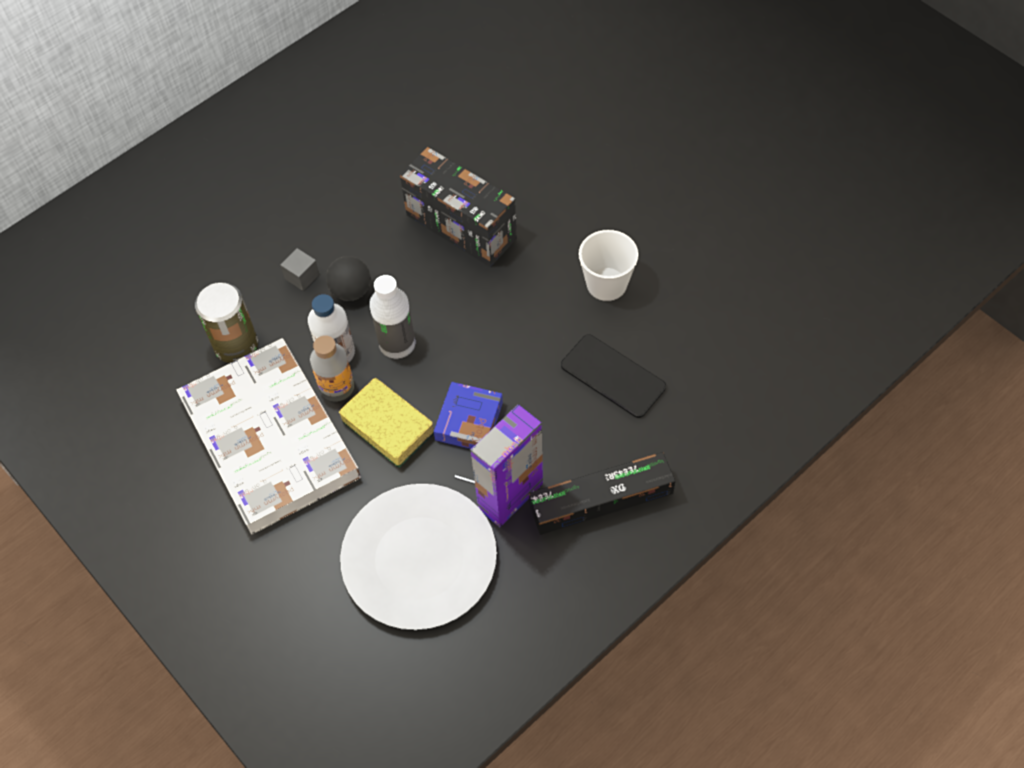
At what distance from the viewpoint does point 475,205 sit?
1908mm

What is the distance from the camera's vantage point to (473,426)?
1807mm

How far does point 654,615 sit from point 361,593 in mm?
777

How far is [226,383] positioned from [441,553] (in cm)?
40.4

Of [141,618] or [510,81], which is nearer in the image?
[141,618]

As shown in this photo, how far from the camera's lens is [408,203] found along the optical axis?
199.4cm

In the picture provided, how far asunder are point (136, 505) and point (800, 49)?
1.303 m

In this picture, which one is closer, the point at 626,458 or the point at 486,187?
the point at 626,458

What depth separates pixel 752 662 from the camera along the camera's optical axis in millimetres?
2268

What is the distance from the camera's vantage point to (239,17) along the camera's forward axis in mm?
2097

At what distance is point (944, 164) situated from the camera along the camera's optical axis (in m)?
2.046

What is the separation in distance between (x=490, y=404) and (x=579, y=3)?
825mm

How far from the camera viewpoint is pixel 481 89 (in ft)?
7.075

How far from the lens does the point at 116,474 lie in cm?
181.8

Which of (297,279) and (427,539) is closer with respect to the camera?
(427,539)

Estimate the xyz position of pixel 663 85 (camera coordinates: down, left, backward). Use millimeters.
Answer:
(-496, -252, -2148)

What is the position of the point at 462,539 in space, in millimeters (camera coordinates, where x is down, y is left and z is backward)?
(210, 67, -1745)
